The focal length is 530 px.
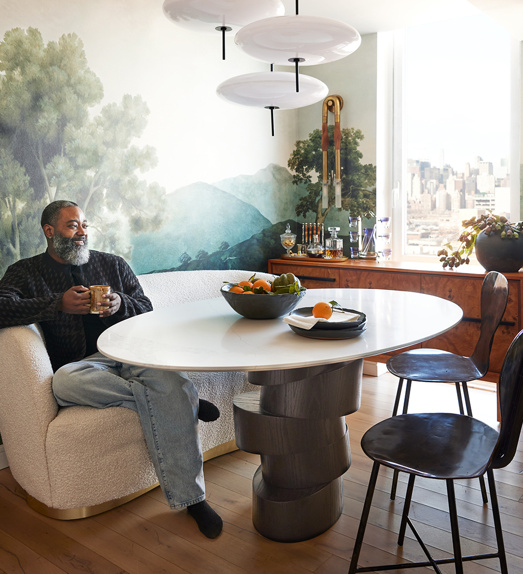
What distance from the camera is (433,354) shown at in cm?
246

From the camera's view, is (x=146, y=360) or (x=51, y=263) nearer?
(x=146, y=360)

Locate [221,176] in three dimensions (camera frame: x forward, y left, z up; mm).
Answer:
(3828, 287, 798)

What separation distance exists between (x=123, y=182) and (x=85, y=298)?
3.86ft

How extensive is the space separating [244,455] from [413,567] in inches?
45.9

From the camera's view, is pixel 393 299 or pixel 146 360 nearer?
pixel 146 360

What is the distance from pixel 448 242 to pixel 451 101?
1043 millimetres

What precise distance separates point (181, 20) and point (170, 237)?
1.81m

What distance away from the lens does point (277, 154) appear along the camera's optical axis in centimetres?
430

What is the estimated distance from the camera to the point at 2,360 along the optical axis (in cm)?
217

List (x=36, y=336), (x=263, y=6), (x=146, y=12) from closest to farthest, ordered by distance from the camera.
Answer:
(x=263, y=6)
(x=36, y=336)
(x=146, y=12)

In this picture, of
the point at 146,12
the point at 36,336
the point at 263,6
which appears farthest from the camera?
the point at 146,12

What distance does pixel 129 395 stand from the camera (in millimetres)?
2124

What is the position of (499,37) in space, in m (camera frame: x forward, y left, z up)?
(3.63, -1.64, 1.72)

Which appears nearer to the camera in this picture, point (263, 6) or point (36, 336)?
point (263, 6)

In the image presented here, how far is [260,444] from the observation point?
6.12ft

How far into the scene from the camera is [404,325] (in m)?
1.89

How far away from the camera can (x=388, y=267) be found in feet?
11.6

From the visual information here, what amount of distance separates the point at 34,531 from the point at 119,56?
98.7 inches

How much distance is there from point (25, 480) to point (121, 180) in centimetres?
173

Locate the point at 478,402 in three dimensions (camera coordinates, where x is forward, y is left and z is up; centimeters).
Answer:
(322, -131, -70)

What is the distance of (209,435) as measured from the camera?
8.26 feet

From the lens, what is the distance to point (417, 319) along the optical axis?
1.99 meters
